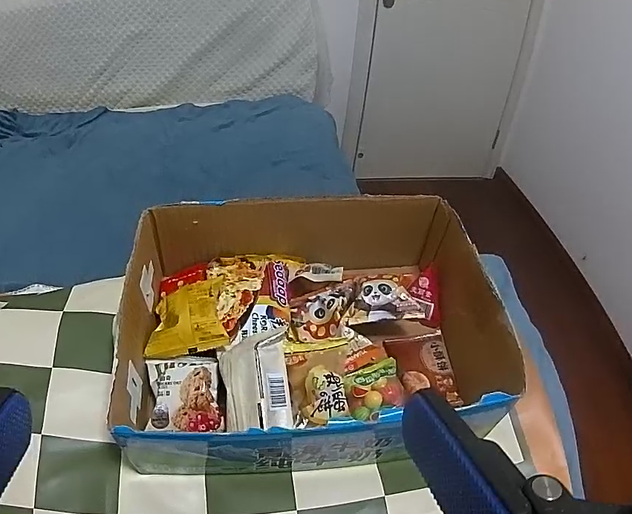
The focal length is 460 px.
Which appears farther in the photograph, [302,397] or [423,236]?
[423,236]

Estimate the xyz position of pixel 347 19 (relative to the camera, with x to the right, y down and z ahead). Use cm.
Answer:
(15.6, -87.4, 154.3)

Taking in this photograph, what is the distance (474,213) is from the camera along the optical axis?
6.752 feet

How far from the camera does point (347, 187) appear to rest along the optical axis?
1239 millimetres

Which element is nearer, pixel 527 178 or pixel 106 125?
pixel 106 125

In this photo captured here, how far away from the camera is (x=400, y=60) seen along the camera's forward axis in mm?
1709

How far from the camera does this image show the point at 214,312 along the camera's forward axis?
0.403 metres

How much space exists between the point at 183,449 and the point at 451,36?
184.8 cm

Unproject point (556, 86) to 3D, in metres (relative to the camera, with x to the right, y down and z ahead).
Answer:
(1.098, -0.723, 1.717)

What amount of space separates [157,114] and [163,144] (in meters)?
0.198

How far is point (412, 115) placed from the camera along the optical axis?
75.24 inches

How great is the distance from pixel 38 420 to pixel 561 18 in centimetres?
215.9

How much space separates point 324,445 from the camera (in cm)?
32.1

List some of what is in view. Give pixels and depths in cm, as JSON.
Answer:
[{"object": "cardboard box", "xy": [319, 316], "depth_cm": 46.2}, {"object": "yellow bag", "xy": [184, 328], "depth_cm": 39.0}, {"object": "cookie pack", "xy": [184, 393], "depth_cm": 36.5}, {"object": "checked tablecloth", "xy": [78, 503], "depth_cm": 30.7}, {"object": "barcode", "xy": [271, 385], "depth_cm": 36.0}]

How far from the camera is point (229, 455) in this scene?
0.318m

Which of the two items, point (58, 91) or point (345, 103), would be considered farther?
point (345, 103)

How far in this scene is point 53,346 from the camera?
1.285 ft

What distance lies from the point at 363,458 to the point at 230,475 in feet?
0.379
